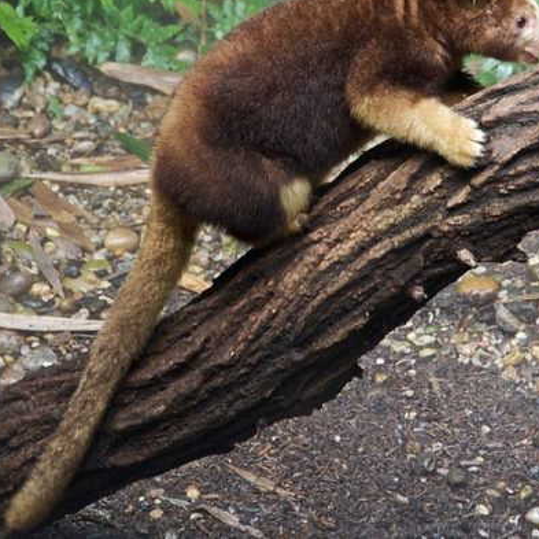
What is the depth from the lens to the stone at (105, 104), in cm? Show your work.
Edge pixels: (87, 103), (119, 109)
Physical span across the line of sight ≈ 20.6 cm
Apparent span = √((119 − 87)² + (109 − 103)²) = 33 px
Focal length ≈ 1110 px
Depth = focal length × physical span ÷ apparent span = 1110 × 20.6 ÷ 33 = 692.9 cm
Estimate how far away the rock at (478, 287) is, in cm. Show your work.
Edge pixels: (456, 284), (499, 288)
Physical span across the line of sight ≈ 22.5 cm
Apparent span = √((499 − 456)² + (288 − 284)²) = 43 px
Depth = focal length × physical span ÷ apparent span = 1110 × 22.5 ÷ 43 = 580.8 cm
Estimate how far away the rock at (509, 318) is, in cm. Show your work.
Edge pixels: (495, 304), (520, 331)
Physical span across the line of sight ≈ 18.6 cm
Apparent span = √((520 − 495)² + (331 − 304)²) = 37 px
Depth = focal length × physical span ÷ apparent span = 1110 × 18.6 ÷ 37 = 558.0 cm
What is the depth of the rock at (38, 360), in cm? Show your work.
Edge pixels: (21, 364), (55, 353)
Physical span across the line of sight ≈ 17.5 cm
Apparent span = √((55 − 21)² + (364 − 353)²) = 36 px
Depth = focal length × physical span ÷ apparent span = 1110 × 17.5 ÷ 36 = 539.6 cm
